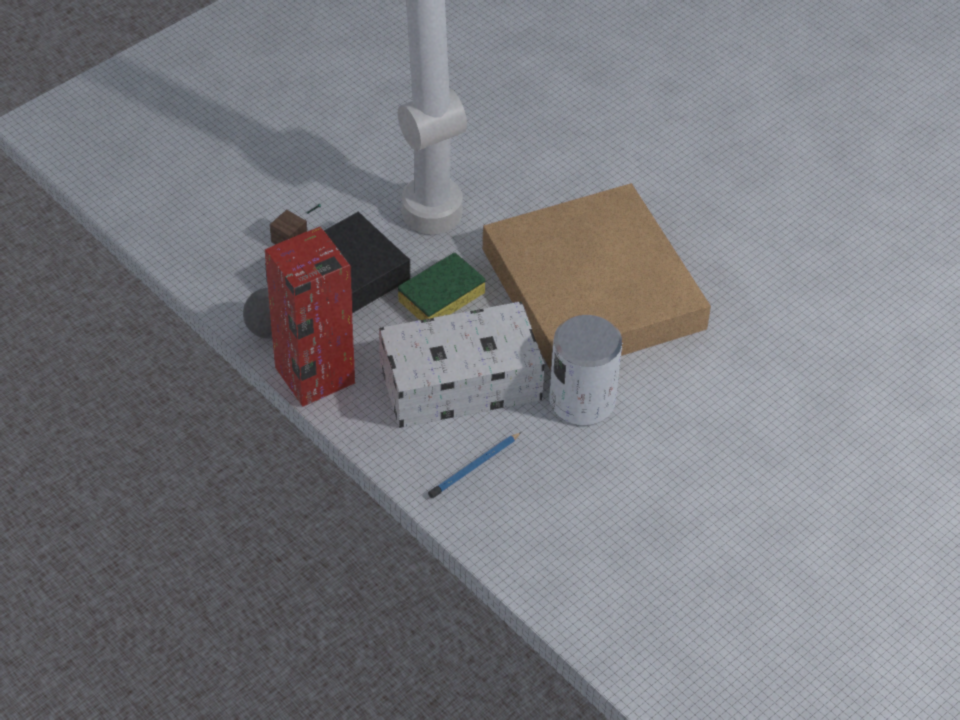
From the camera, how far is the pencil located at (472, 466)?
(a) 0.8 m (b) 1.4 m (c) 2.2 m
(c) 2.2 m
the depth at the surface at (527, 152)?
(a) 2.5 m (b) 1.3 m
(a) 2.5 m
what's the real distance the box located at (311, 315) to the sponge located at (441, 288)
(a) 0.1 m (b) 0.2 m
(b) 0.2 m
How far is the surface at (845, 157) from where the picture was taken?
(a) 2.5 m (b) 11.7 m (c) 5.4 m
(a) 2.5 m
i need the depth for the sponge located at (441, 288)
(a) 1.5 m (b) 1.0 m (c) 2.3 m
(c) 2.3 m
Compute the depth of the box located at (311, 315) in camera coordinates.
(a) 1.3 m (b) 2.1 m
(b) 2.1 m
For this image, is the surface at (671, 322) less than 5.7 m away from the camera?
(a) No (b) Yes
(b) Yes
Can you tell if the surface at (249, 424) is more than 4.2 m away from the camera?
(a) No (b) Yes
(a) No
